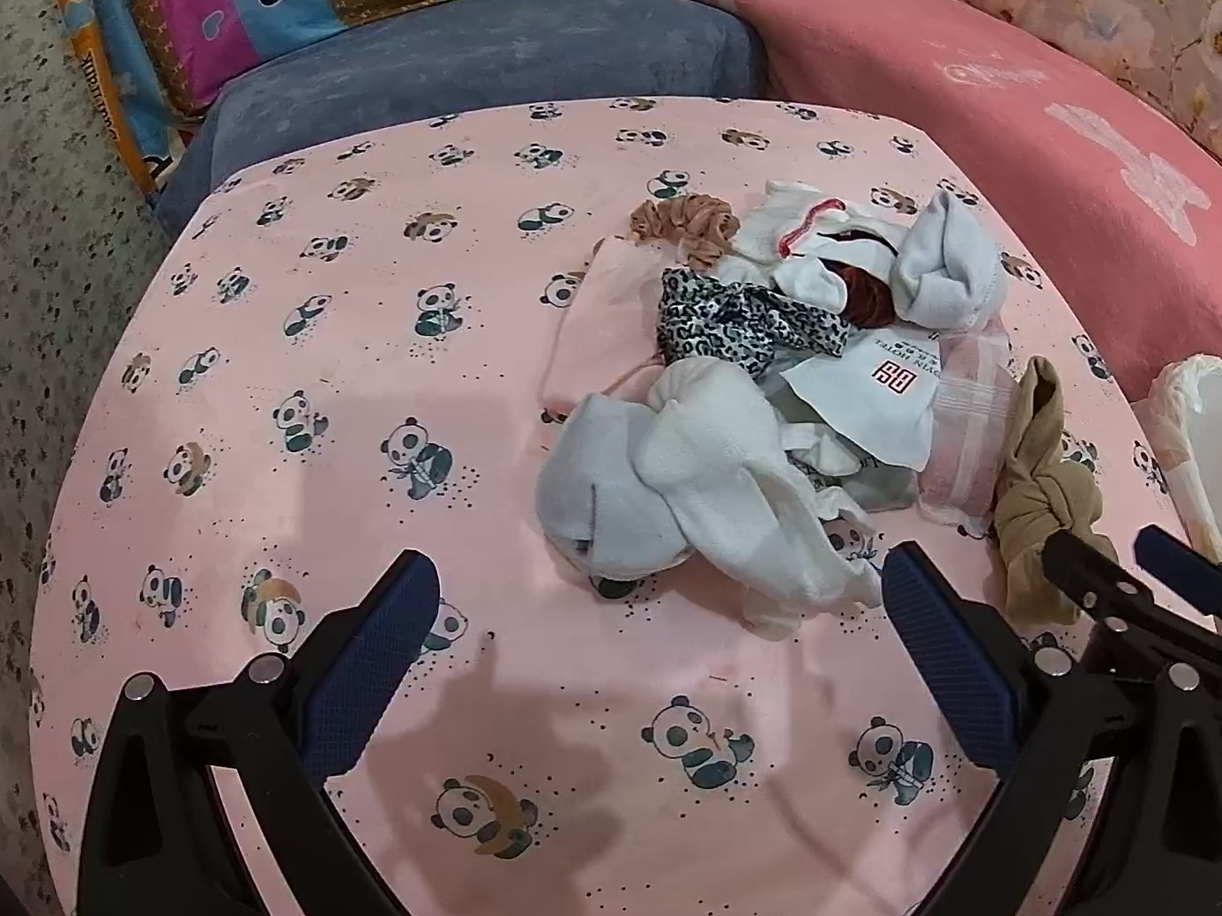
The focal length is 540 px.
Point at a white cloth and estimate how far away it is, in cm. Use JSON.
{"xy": [744, 507], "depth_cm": 14.2}
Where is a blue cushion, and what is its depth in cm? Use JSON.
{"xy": [577, 37], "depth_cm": 53.8}
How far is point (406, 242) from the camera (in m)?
0.28
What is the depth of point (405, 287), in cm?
25.8
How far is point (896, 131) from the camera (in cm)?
40.2
